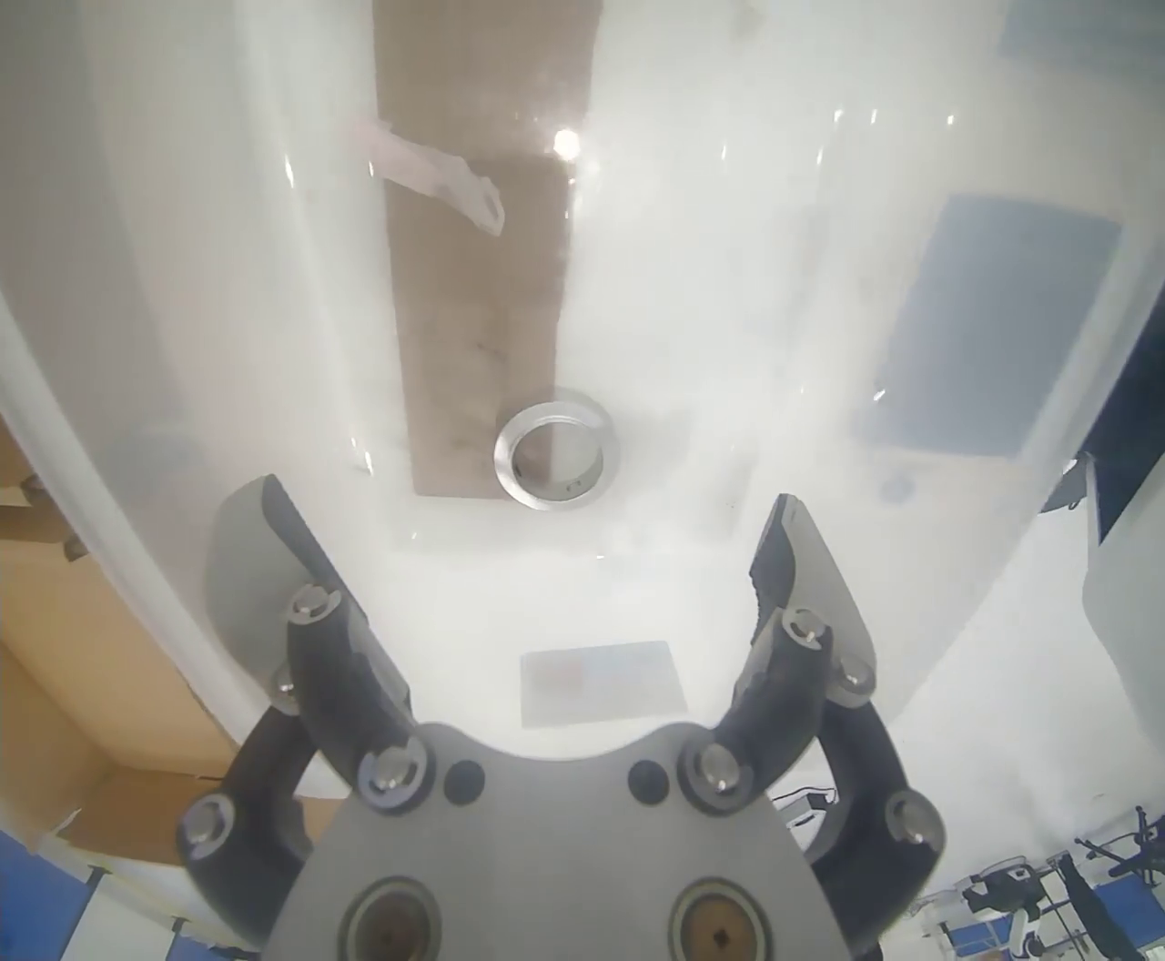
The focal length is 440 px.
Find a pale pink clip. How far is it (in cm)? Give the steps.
Location: (437, 178)
Opposite edges: (355, 136), (504, 210)
Span in pixels = √((504 − 355)² + (210 − 136)²) = 166 px
Real span ≈ 4.9 cm
Depth = focal length × real span / span in pixels = 440 × 4.9 / 166 = 13.0 cm
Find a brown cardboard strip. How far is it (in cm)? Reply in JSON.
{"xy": [475, 320], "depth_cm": 15.7}
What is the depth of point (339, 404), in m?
0.17
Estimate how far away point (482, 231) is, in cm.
14.1
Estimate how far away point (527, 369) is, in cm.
16.7
